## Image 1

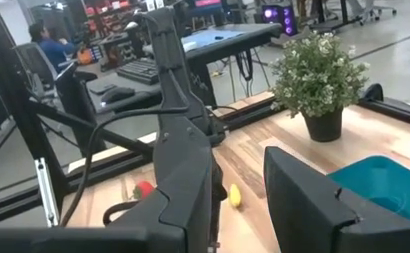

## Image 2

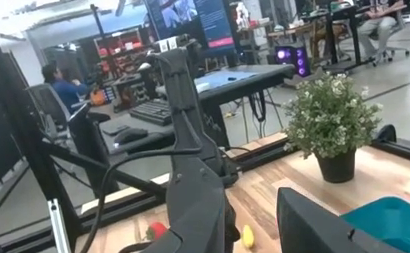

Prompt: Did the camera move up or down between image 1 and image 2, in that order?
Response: Up

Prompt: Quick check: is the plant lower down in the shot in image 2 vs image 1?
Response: Yes

